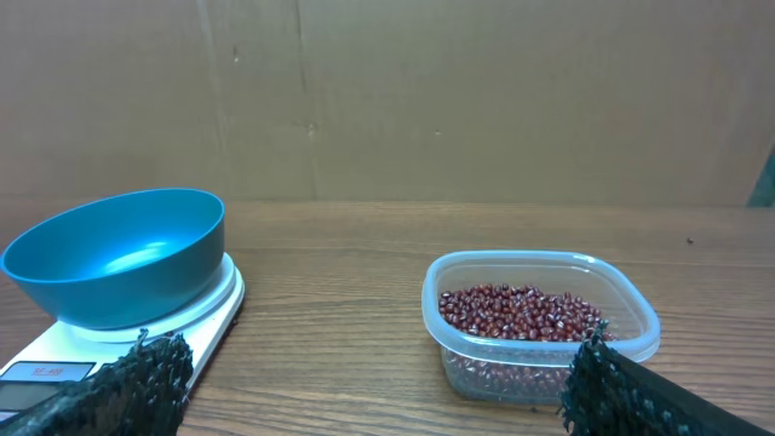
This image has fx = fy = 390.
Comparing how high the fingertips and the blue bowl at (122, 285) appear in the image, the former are lower.
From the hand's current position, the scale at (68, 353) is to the left.
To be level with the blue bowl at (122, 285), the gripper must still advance 16.5 centimetres.
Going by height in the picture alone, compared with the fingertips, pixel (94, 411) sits lower.
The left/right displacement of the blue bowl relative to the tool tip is 19.2 centimetres left.
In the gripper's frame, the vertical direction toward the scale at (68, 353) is down.
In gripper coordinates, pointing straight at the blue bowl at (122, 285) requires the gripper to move down.
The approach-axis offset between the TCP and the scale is 16.9 centimetres.
